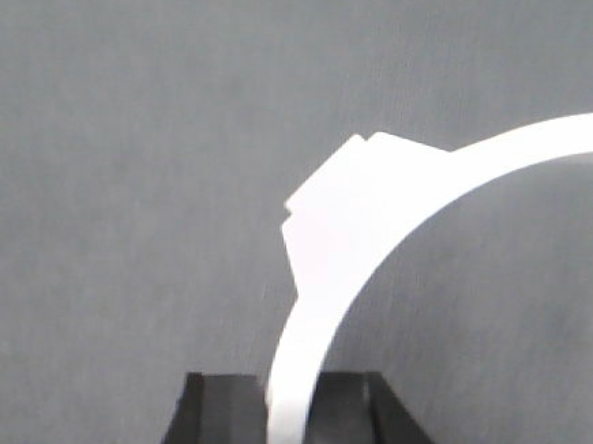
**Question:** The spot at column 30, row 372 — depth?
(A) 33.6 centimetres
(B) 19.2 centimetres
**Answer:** (A)

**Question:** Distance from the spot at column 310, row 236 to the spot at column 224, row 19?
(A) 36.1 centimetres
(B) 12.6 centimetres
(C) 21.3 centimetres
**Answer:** (A)

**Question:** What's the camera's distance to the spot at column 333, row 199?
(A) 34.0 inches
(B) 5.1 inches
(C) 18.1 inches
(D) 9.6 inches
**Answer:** (B)

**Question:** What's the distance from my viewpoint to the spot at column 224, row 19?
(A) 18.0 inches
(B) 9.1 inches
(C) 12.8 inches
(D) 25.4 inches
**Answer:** (A)

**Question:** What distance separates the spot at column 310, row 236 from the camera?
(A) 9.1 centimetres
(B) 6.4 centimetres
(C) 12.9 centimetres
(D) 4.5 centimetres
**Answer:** (C)

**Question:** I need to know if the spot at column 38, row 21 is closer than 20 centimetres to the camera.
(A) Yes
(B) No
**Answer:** (B)

